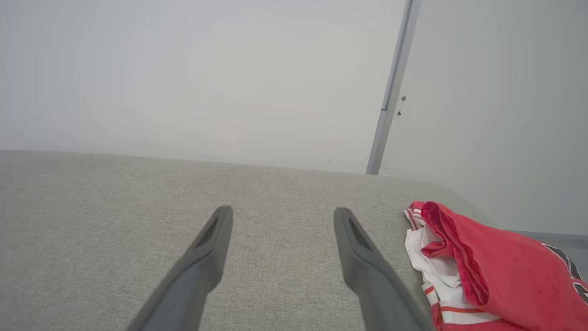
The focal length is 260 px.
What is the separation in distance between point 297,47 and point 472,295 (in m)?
0.527

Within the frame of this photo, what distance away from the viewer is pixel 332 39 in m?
0.567

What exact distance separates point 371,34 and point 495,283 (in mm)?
513

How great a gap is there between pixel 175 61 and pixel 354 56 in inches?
15.77

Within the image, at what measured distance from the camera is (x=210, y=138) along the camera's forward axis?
2.095 ft

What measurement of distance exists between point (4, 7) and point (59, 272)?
0.667 metres

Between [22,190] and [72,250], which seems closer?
[72,250]

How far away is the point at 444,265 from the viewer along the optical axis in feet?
0.914

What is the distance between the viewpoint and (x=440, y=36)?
0.644 metres

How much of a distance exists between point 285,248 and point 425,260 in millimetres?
154

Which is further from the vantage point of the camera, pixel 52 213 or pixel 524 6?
pixel 524 6

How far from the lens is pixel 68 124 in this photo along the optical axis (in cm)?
60.7

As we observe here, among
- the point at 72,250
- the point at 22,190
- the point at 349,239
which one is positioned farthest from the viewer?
the point at 22,190

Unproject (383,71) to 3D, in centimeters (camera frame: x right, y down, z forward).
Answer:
(20.2, -21.4, 59.8)

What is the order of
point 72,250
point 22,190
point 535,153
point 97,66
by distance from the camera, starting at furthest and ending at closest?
point 535,153
point 97,66
point 22,190
point 72,250

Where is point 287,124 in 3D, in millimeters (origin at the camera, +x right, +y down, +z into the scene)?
(-16, -99, 635)

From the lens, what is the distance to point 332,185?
1.424ft

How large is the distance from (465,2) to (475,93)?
226 mm

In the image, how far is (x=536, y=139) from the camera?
0.763 meters

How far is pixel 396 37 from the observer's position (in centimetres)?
57.2

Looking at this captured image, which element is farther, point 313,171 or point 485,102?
point 485,102

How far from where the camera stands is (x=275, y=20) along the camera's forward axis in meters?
0.544

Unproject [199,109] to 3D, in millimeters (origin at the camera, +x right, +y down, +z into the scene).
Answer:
(-228, -135, 609)
